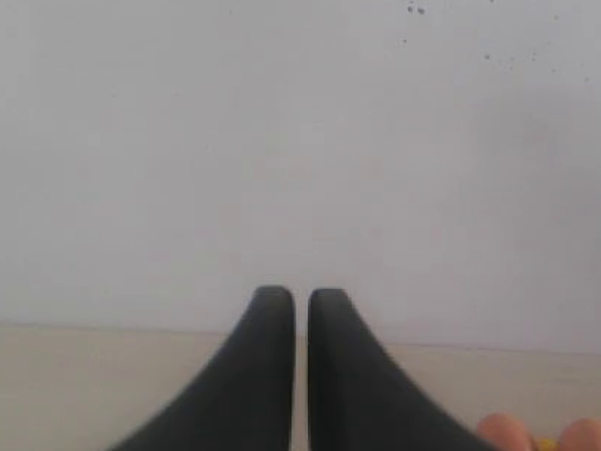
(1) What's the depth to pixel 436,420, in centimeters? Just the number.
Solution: 7.7
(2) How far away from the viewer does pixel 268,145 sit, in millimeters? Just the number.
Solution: 659
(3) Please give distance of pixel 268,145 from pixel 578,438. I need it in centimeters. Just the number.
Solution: 35.5
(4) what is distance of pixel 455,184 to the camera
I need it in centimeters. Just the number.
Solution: 66.5
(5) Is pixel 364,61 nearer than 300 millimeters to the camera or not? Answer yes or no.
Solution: no
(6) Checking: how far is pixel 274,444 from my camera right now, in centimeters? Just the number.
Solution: 7.1
